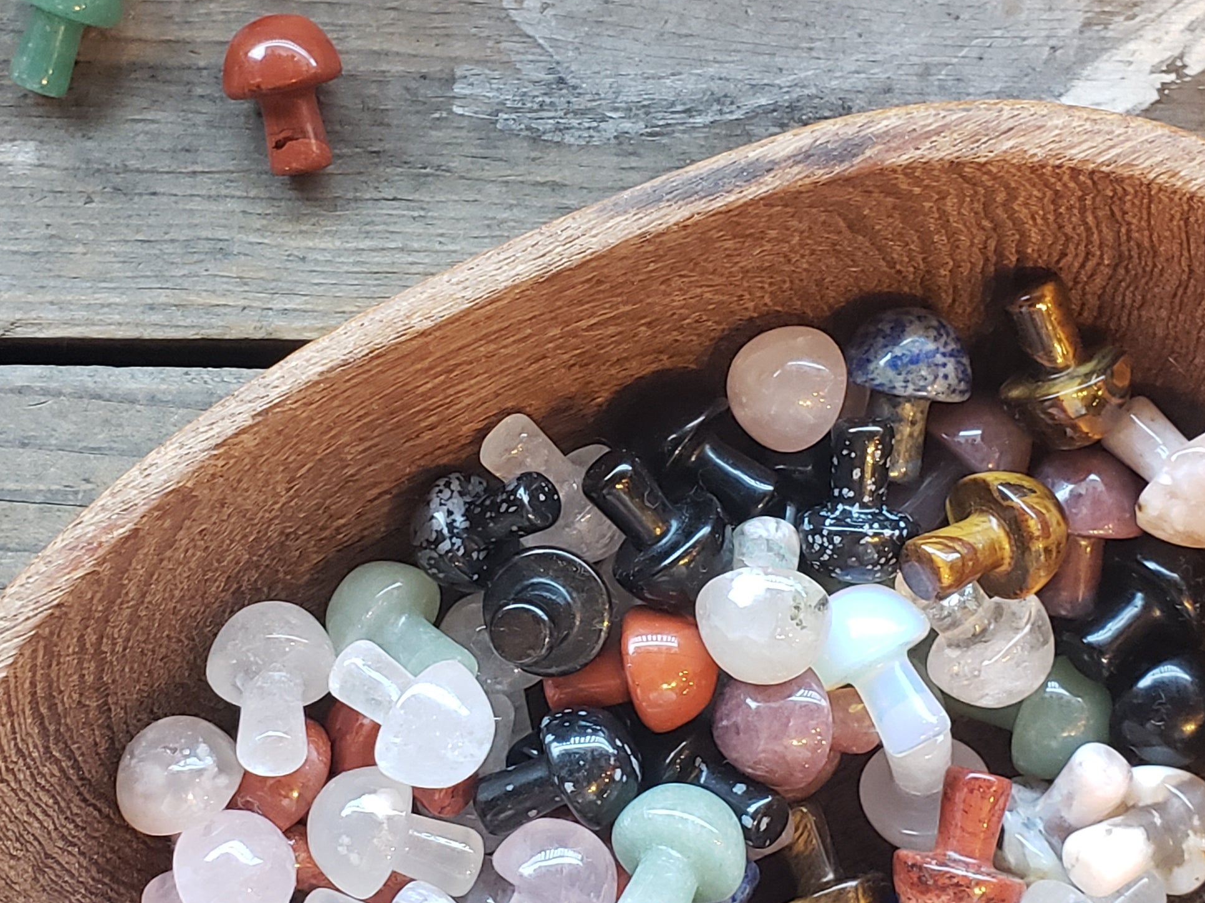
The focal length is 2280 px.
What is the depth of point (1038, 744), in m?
0.251
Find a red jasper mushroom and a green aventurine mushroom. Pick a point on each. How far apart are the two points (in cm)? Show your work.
Red jasper mushroom: at (284, 85), depth ≈ 26.2 cm
Green aventurine mushroom: at (60, 8), depth ≈ 26.4 cm
Gap across the image ≈ 2.8 cm
Depth gap = 26.4 - 26.2 = 0.2 cm
Straight-line distance = √(gap across the image² + depth gap²) = √(2.8² + 0.2²) = 2.8 cm
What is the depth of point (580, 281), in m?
0.230
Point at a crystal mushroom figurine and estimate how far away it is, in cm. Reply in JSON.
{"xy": [887, 680], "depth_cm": 23.9}
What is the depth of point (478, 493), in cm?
24.2
